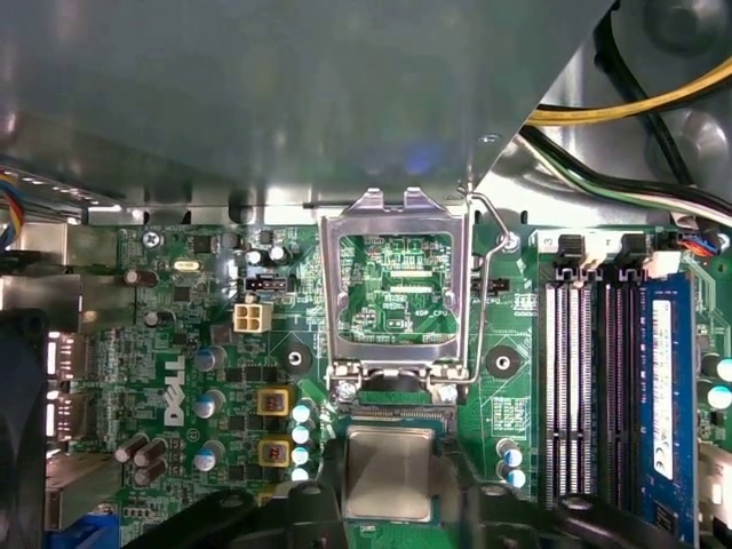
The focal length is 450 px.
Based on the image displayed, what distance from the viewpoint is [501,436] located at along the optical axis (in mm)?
162

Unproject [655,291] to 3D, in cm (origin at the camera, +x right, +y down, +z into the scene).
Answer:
(9.2, 0.4, 14.3)

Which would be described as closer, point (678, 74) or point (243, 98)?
point (243, 98)

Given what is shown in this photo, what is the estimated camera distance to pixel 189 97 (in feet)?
0.261

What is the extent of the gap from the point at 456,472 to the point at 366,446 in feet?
0.132

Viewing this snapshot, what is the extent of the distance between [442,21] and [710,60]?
17.5 cm

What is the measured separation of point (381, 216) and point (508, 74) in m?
0.077

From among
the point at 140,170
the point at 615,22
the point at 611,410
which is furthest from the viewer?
the point at 615,22

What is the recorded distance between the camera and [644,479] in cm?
14.8

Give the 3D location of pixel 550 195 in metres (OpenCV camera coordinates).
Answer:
(0.070, -0.032, 0.171)

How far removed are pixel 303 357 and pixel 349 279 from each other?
0.109 feet

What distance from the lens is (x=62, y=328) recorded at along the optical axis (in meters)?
0.143

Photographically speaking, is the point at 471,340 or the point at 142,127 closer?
the point at 142,127

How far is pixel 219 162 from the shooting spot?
0.393ft

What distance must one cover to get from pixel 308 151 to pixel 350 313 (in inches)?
2.88

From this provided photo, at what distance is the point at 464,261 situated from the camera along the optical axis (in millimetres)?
142

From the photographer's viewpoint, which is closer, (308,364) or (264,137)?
(264,137)

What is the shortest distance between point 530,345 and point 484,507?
0.239ft

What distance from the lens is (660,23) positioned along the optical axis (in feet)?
0.566

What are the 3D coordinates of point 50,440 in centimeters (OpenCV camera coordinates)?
(-11.6, 5.9, 16.4)

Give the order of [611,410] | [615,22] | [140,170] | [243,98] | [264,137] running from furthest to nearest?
[615,22] > [611,410] > [140,170] > [264,137] > [243,98]

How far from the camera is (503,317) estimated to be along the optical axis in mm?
163

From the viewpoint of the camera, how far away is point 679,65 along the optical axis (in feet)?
0.561
